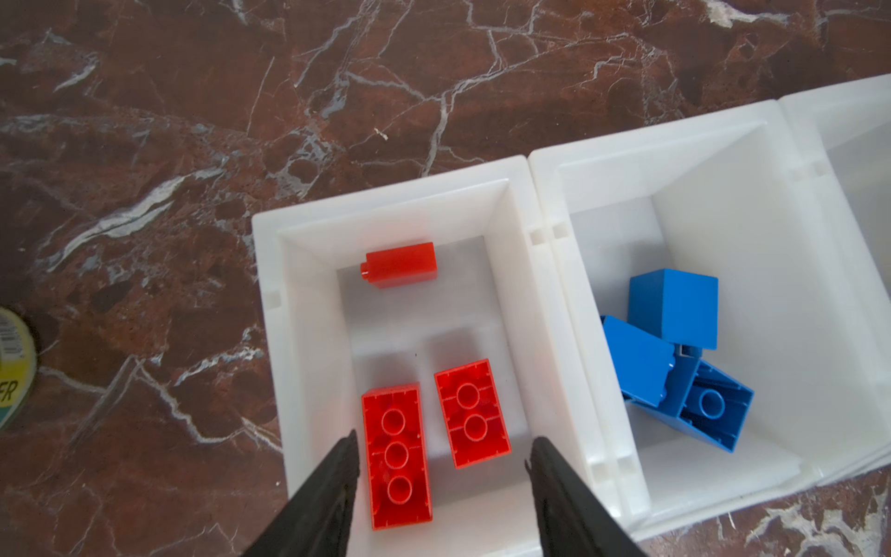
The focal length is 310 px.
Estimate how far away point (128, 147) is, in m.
0.217
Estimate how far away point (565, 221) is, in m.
0.132
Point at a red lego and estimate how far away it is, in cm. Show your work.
Position in the image: (465, 385)
Edges: (445, 420), (499, 406)
Size in pixels = sqrt((499 - 445)^2 + (420 - 406)^2) = 56 px
Physical size: about 3.1 cm
Depth = focal length * physical size / size in pixels = 310 * 3.1 / 56 = 17.2 cm
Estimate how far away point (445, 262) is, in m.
0.206
